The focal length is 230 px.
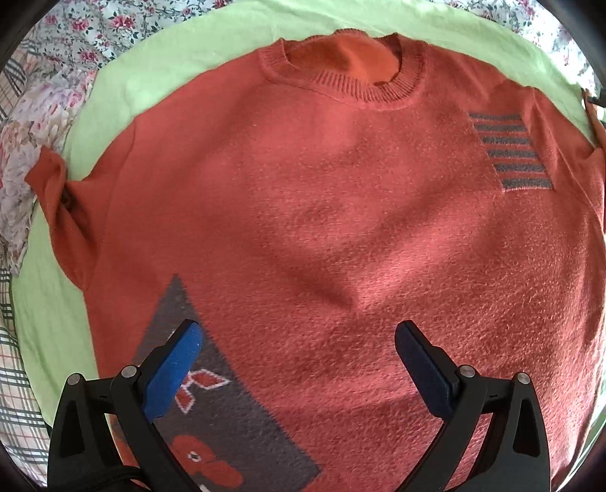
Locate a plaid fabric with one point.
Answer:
[15,370]

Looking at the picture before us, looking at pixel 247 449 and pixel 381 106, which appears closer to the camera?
pixel 247 449

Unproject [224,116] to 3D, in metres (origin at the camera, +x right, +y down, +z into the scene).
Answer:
(-0.061, -0.113, 0.159)

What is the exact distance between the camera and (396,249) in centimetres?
12.5

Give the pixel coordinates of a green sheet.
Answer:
(158, 68)

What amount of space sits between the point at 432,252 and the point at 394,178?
53mm

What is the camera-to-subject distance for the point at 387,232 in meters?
0.13

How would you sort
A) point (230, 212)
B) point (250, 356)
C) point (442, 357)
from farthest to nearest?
point (230, 212) > point (250, 356) > point (442, 357)

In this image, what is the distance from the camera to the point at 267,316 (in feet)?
0.41

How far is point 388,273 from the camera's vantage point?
123 millimetres

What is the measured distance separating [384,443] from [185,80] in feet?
1.20

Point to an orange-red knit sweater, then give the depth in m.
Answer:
[322,212], 0.133 m

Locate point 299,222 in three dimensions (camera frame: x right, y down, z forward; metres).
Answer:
(0.000, -0.018, 0.133)

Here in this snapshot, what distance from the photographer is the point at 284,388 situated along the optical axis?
0.11 metres

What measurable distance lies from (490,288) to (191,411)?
0.20 meters

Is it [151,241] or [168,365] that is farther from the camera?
[151,241]

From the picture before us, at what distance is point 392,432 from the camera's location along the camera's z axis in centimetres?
9.5

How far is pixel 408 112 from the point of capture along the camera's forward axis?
0.14 meters

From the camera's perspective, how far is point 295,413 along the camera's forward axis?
10.7 centimetres

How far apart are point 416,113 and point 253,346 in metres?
0.20
